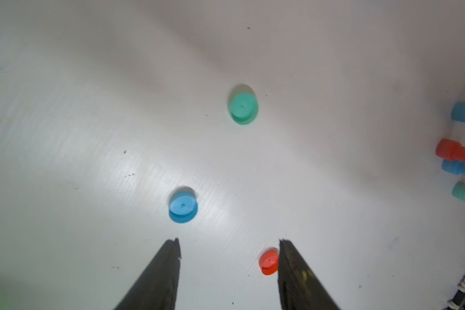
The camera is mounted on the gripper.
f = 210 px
How far back from the lens is the blue cap at pixel (x=182, y=204)?
[1] 19 centimetres [2] 30 centimetres
[1] 19 centimetres
In this wrist-cam shot, is the blue cap at pixel (x=182, y=204) on the left or the right side of the fingers?
[1] right [2] left
[2] left
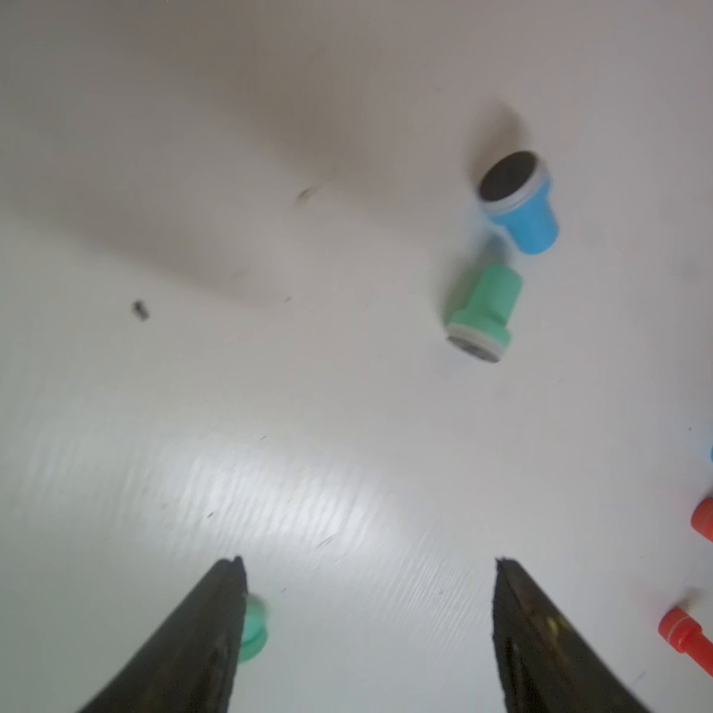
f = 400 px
How far back from the lens is the red cap at pixel (x=681, y=630)?
[1] 212 centimetres [2] 58 centimetres [3] 31 centimetres [4] 111 centimetres
[3] 31 centimetres
In this wrist-cam shot, is the red cap at pixel (x=681, y=630) on the left or the right side of the fingers?
[1] left [2] right
[2] right
